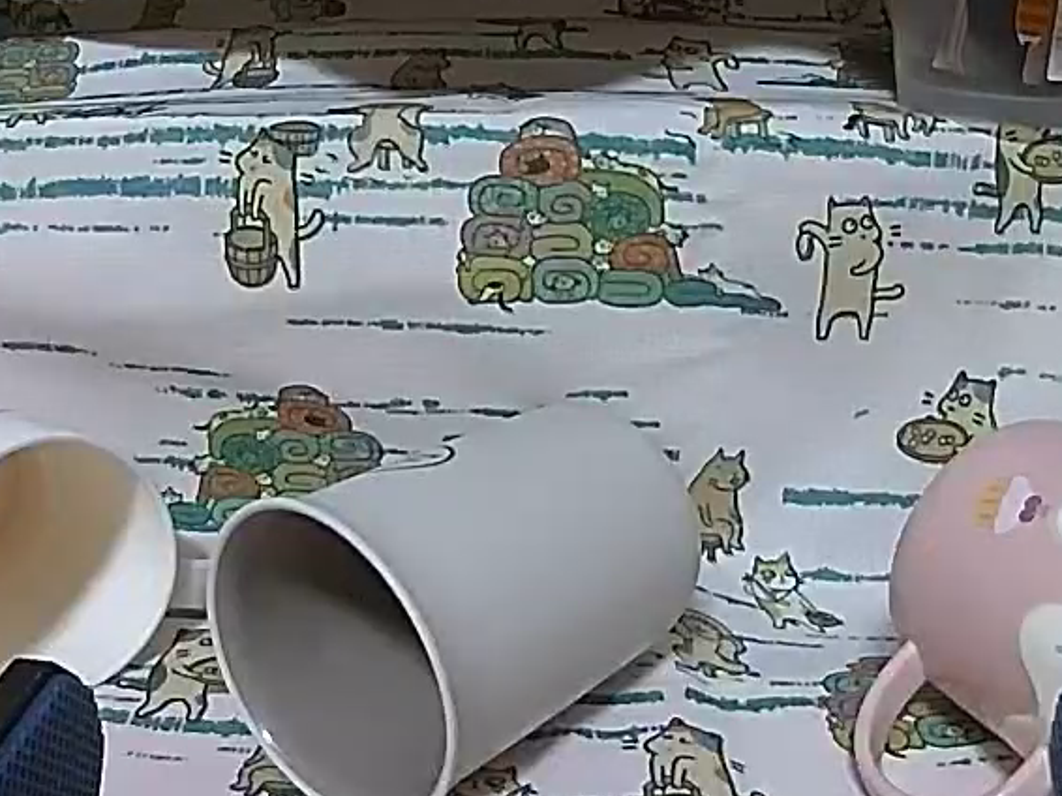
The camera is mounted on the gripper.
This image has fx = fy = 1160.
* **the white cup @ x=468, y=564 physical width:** 2.6 in.
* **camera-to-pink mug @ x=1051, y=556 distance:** 9.9 in.
